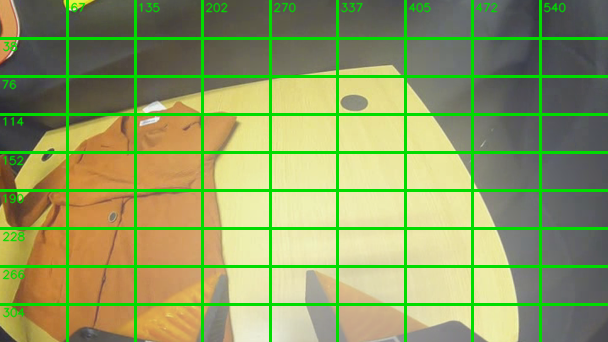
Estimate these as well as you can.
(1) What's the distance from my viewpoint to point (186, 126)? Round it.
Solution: 51 cm
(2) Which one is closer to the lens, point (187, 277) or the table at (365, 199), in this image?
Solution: Point (187, 277)
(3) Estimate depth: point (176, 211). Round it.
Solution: 38 cm
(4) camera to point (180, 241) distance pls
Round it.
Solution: 35 cm
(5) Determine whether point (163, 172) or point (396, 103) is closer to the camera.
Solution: Point (163, 172)
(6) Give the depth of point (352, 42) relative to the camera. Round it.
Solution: 54 cm
